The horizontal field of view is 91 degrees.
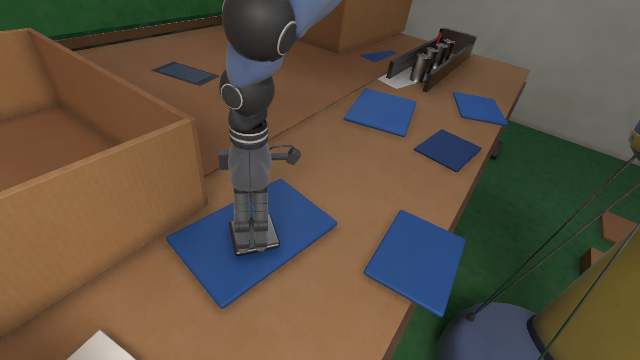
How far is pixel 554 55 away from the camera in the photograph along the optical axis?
103.32 inches

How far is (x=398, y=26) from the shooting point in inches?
81.48

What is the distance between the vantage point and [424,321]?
1.358m

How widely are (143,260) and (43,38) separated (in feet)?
2.126

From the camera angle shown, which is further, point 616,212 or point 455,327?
point 616,212

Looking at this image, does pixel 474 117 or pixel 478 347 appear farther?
pixel 474 117

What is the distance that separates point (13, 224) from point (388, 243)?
61.2cm

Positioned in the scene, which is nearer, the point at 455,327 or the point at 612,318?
the point at 612,318

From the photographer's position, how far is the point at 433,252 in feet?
2.198

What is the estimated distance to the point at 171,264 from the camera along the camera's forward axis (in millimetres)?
588

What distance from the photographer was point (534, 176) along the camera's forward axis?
7.662 ft

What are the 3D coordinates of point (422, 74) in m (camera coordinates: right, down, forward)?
(0.467, -0.480, 1.432)

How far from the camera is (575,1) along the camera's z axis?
94.56 inches

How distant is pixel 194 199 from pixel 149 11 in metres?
1.382

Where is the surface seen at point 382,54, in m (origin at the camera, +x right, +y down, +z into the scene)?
(0.336, -0.675, 1.692)

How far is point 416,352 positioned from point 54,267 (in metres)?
1.236

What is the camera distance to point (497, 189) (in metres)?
2.157

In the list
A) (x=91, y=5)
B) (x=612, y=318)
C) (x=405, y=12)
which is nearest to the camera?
(x=612, y=318)

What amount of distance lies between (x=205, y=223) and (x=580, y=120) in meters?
3.306

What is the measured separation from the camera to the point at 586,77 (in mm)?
2574

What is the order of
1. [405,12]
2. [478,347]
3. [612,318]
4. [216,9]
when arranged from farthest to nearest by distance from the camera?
[405,12], [216,9], [478,347], [612,318]

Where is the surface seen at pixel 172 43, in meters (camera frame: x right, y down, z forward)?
(-0.684, -0.633, 1.458)

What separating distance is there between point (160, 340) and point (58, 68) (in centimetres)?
76.4
